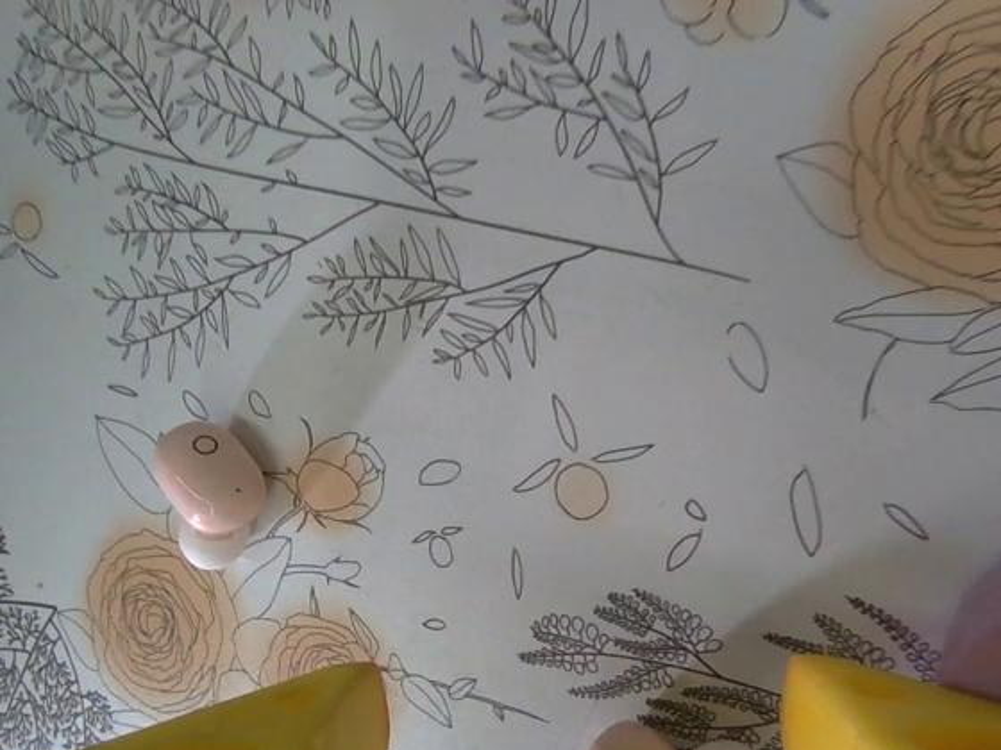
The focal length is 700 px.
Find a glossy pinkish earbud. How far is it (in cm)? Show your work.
Pixel: (208, 474)
Edges: (190, 423), (238, 556)
Size in pixels = √((238 - 190)² + (556 - 423)²) = 141 px
True size ≈ 2.6 cm
Distance = focal length × true size / size in pixels = 700 × 2.6 / 141 = 12.9 cm
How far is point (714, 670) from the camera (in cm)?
11.0
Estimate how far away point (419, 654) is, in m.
0.13
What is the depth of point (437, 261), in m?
0.12
